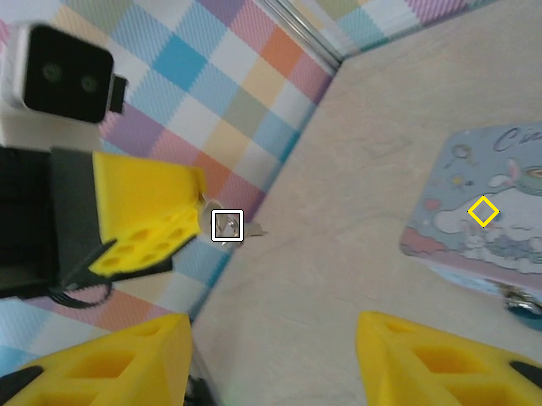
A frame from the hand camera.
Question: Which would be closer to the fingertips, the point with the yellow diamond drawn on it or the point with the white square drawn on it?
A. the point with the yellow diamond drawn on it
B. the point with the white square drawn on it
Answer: B.

